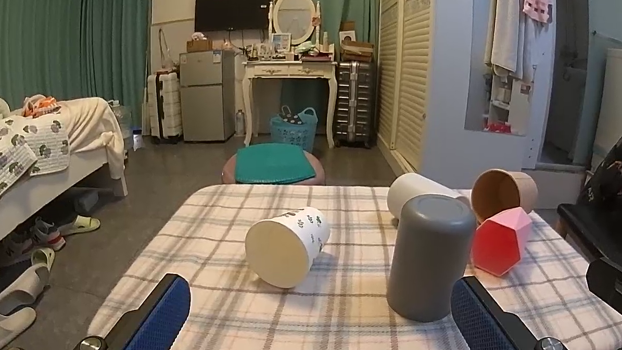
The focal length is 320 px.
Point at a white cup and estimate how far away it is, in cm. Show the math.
Location: (283, 245)
Endpoints: (255, 223), (314, 259)
Size in the image = √((314 - 255)² + (259 - 223)²) = 69 px
Physical size ≈ 6.6 cm
Distance from the camera = focal length × physical size / size in the image = 320 × 6.6 / 69 = 30.6 cm
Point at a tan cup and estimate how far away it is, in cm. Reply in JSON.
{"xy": [497, 190], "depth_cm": 44.8}
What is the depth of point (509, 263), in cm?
30.5
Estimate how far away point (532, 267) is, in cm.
32.5
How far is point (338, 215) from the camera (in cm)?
46.0
